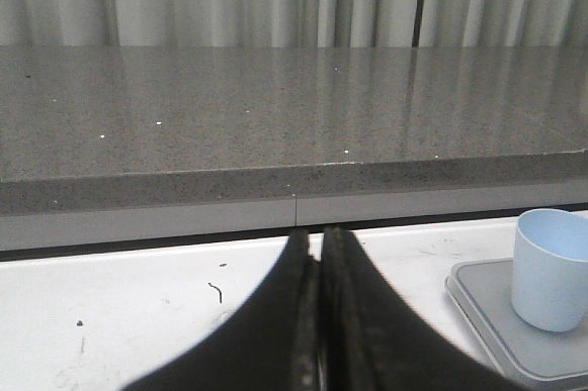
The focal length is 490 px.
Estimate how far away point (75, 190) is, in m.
0.527
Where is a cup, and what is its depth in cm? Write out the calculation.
Location: (557, 235)
Endpoints: (554, 330), (569, 212)
Apparent size = sqrt((569 - 554)**2 + (330 - 212)**2) = 119 px
Real size ~ 10.1 cm
Distance = focal length * real size / apparent size = 490 * 10.1 / 119 = 41.6 cm
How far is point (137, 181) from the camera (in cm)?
53.6
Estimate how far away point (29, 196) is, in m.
0.520
